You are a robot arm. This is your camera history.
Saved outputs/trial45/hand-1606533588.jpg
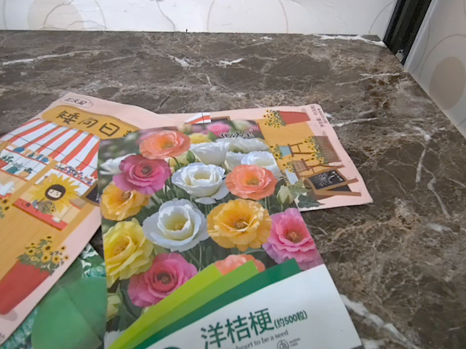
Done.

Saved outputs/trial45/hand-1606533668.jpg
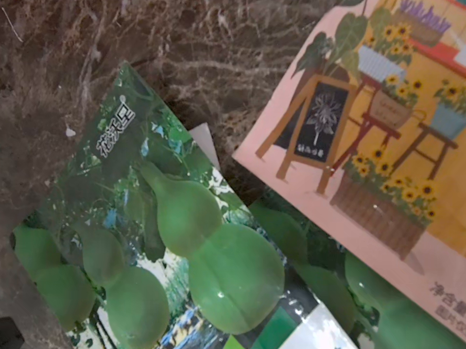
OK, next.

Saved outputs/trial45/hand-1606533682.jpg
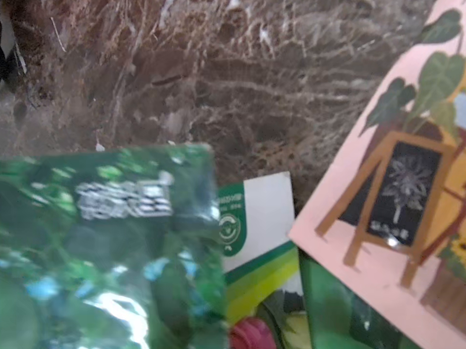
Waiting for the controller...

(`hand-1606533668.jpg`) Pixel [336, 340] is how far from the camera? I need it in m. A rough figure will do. approximately 0.11 m
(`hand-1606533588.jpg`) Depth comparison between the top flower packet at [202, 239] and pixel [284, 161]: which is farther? pixel [284, 161]
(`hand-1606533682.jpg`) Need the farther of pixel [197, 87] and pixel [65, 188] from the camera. pixel [197, 87]
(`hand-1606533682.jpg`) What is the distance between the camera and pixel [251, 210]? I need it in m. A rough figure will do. approximately 0.12 m
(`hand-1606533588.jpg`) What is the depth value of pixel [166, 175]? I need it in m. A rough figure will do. approximately 0.22 m
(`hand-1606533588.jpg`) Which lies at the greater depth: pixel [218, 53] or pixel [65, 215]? pixel [218, 53]
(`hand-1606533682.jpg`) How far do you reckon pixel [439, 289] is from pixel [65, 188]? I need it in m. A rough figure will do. approximately 0.11 m
